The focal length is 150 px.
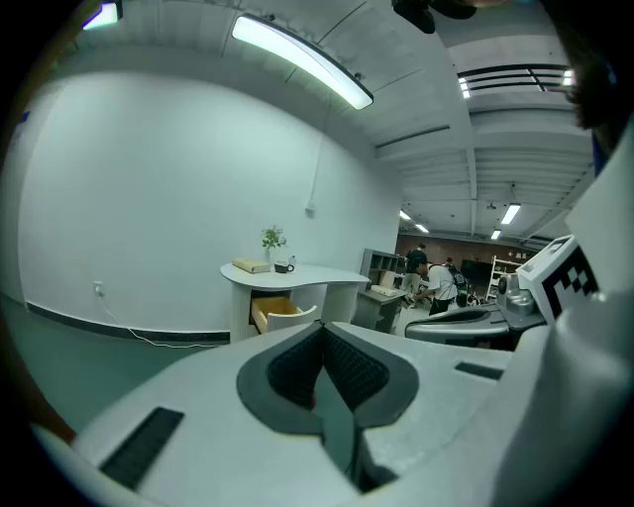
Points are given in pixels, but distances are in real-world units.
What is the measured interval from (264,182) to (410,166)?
2468 millimetres

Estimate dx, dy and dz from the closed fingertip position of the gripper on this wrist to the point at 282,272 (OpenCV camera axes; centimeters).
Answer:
(-25.0, 9.2, 86.5)

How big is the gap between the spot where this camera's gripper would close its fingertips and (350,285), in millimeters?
1175

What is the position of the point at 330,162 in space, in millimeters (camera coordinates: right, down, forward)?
(123, -966, 1493)

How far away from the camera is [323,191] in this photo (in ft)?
4.919

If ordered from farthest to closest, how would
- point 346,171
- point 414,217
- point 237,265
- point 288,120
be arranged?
point 414,217 → point 346,171 → point 288,120 → point 237,265

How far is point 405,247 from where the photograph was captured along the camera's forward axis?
5152 mm

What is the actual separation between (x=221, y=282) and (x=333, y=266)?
3.823 feet

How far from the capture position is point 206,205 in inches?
36.04

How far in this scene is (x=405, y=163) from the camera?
7.019ft

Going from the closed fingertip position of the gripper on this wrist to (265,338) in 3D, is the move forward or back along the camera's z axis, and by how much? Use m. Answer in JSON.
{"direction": "back", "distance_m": 0.032}

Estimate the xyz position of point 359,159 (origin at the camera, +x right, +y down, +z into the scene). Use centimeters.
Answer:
(52.2, -119.5, 174.5)

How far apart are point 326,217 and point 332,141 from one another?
0.890 m

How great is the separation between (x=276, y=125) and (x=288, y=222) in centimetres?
91.5

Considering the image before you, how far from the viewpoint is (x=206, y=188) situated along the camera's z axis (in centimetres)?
89.3

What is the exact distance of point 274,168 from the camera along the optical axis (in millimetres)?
1167

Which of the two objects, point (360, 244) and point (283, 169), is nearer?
point (283, 169)

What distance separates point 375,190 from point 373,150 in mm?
628

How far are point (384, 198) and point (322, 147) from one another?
130.4cm

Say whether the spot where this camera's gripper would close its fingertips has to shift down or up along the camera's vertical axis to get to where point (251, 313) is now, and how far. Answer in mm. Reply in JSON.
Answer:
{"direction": "down", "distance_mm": 300}

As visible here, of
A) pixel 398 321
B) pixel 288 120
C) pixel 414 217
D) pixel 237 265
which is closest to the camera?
pixel 237 265

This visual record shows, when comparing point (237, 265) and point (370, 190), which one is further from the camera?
point (370, 190)

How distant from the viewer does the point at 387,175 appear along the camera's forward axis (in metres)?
2.176

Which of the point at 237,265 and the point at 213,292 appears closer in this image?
the point at 237,265

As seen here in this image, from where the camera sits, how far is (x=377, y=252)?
6.702ft

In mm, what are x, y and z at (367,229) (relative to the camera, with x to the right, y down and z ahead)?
(664, -305, 2010)

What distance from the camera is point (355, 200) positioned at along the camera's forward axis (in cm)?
179.5
